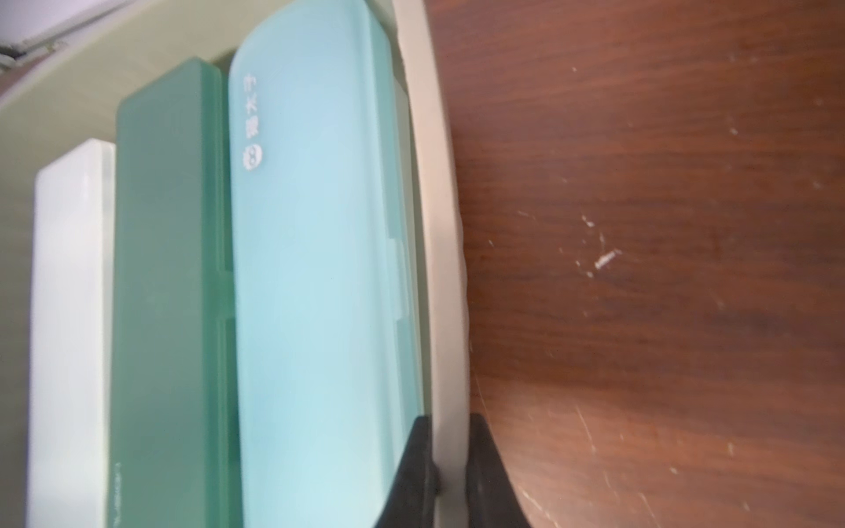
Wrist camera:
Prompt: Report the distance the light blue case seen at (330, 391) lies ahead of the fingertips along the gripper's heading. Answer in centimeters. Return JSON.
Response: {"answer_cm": 0.6}

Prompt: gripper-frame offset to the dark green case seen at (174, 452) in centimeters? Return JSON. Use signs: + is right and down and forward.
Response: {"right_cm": -10.0, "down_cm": 2.3, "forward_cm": 0.9}

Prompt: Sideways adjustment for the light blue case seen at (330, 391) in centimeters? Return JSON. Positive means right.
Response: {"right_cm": -3.4}

